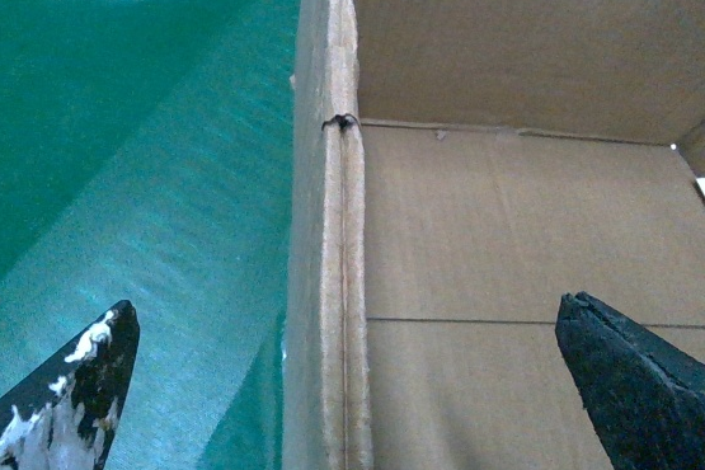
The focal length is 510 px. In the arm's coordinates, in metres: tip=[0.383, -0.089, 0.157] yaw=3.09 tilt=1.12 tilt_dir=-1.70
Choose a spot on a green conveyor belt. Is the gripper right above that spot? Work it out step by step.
Green conveyor belt: pixel (93, 36)
Where the gripper would land: (350, 324)
Error right in the picture ≈ -0.153 m
Error up in the picture ≈ 0.301 m
Picture right, in the arm's axes = (cos(yaw), sin(yaw)) = (cos(3.09), sin(3.09)) = (-0.999, 0.052)
Picture up, in the arm's axes = (-sin(yaw), cos(yaw)) = (-0.052, -0.999)
Move = error right × picture right + error up × picture up = -0.153 × (-0.999, 0.052) + 0.301 × (-0.052, -0.999) = (0.137, -0.309) m
Target = tip + move = (0.383, -0.089) + (0.137, -0.309) = (0.520, -0.398) m
Distance to move = √(0.137² + (-0.309)²) = 0.338 m
Lined up (within 0.02 m)? 0.338 ≥ 0.02, so no
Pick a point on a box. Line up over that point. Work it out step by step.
Box: pixel (499, 48)
Where the gripper would land: (350, 324)
Error right in the picture ≈ 0.125 m
Error up in the picture ≈ 0.213 m
Picture right, in the arm's axes = (cos(yaw), sin(yaw)) = (cos(3.09), sin(3.09)) = (-0.999, 0.052)
Picture up, in the arm's axes = (-sin(yaw), cos(yaw)) = (-0.052, -0.999)
Move = error right × picture right + error up × picture up = 0.125 × (-0.999, 0.052) + 0.213 × (-0.052, -0.999) = (-0.136, -0.206) m
Target = tip + move = (0.383, -0.089) + (-0.136, -0.206) = (0.247, -0.295) m
Distance to move = √((-0.136)² + (-0.206)²) = 0.247 m
Lined up to begin with (within 0.02 m)? 0.247 ≥ 0.02, so no
